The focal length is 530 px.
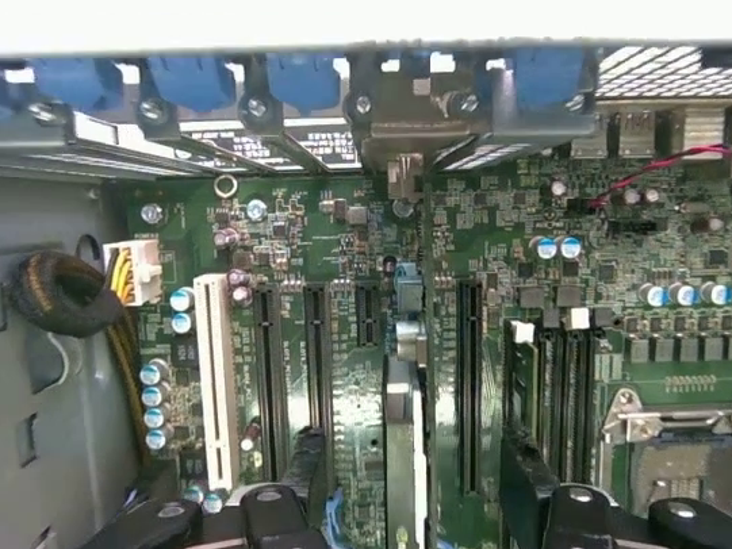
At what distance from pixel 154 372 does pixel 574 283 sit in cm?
17.3

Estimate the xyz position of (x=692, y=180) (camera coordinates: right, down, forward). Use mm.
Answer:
(131, -38, 208)

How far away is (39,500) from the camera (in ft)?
0.55

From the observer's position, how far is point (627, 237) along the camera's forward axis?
21.2 centimetres

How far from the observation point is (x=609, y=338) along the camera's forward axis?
0.22 m

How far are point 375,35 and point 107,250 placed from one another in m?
0.16

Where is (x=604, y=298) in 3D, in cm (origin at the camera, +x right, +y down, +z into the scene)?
(9.8, 1.0, 21.5)

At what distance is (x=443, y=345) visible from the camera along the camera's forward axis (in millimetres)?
218

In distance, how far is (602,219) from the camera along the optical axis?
0.690ft

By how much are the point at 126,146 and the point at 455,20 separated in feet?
0.30

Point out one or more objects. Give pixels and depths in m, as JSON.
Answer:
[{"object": "motherboard", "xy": [629, 219], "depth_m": 0.211}, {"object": "processor socket", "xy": [685, 422], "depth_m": 0.217}, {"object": "gpu", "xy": [397, 422], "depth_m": 0.148}]

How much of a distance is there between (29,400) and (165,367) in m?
0.06

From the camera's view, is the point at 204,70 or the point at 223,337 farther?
the point at 223,337

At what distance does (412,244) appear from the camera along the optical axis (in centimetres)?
21.4

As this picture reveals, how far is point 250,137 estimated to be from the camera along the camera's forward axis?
109 millimetres

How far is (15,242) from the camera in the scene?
16.1 centimetres

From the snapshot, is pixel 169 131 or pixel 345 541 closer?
pixel 169 131

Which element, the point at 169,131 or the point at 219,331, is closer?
the point at 169,131
